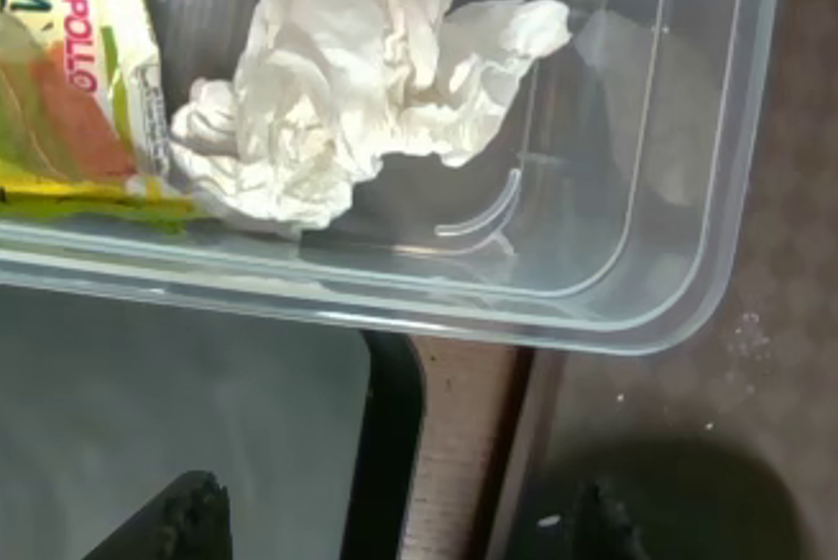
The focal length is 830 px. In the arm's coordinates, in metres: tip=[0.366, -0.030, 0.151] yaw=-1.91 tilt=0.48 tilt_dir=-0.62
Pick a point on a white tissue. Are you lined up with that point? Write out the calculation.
White tissue: at (376, 77)
Going straight down, the gripper lands at: (319, 337)
Offset right in the picture ≈ 0.011 m
Offset up in the picture ≈ 0.071 m
Picture right, in the arm's axes = (cos(yaw), sin(yaw)) = (cos(-1.91), sin(-1.91)) = (-0.333, -0.943)
Picture up, in the arm's axes = (-sin(yaw), cos(yaw)) = (0.943, -0.333)
Move = offset right * picture right + offset up * picture up = 0.011 * (-0.333, -0.943) + 0.071 * (0.943, -0.333) = (0.063, -0.034) m
Goal = tip + move = (0.366, -0.030) + (0.063, -0.034) = (0.429, -0.064) m
Length of the move = sqrt(0.063^2 + (-0.034)^2) = 0.072 m
Lined up (within 0.02 m)? 0.072 >= 0.02, so no
